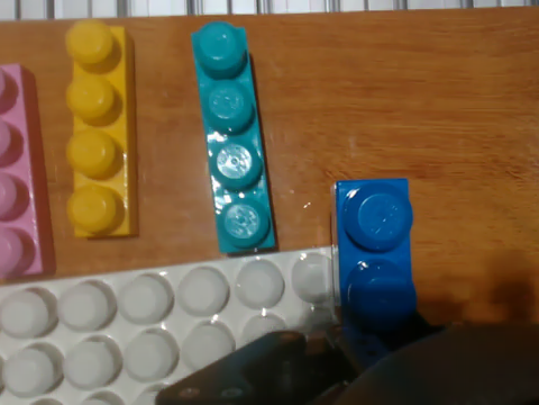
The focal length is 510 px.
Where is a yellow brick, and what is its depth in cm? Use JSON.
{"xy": [101, 102], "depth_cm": 28.4}
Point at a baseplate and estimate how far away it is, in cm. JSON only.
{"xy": [301, 291], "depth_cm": 28.4}
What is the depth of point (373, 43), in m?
0.332
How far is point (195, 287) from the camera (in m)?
0.281
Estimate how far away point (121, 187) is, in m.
0.297
